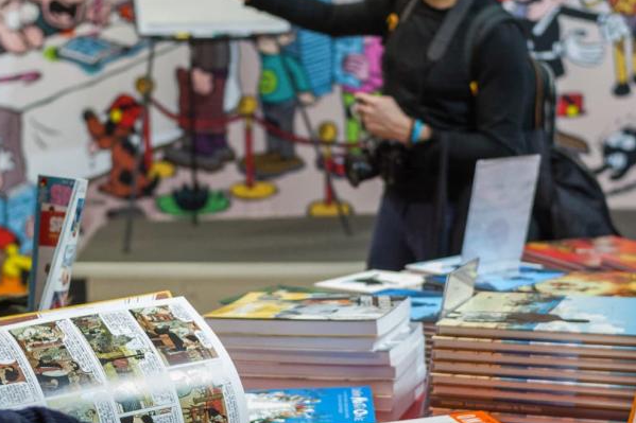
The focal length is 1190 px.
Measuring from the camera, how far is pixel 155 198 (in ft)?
17.0

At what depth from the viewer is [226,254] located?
4472 mm

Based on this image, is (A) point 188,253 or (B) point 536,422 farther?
(A) point 188,253

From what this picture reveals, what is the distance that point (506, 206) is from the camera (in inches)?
86.4

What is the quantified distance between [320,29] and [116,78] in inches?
60.3

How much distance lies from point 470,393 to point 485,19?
5.57 ft

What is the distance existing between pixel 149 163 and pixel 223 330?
363cm

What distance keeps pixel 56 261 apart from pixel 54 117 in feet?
12.2

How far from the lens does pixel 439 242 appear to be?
302 cm

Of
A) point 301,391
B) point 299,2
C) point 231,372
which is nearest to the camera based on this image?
point 231,372

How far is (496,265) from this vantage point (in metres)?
2.15

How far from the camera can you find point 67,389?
123 centimetres

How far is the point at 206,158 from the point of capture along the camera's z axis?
5156 millimetres

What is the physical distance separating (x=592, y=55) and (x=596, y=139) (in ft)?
1.16

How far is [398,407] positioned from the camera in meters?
1.57

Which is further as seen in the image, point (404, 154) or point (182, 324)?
point (404, 154)

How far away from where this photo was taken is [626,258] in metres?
2.21

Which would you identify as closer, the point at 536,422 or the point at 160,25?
the point at 536,422

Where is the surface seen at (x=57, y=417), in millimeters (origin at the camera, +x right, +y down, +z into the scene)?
(-180, 143, 821)

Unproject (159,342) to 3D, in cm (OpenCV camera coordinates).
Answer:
(-17, 14, 131)

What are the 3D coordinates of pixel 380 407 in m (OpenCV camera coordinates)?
(0.08, 0.26, 1.55)

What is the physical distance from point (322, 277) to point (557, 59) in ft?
4.97

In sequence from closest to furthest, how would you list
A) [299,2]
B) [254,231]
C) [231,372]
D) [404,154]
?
[231,372] < [404,154] < [299,2] < [254,231]
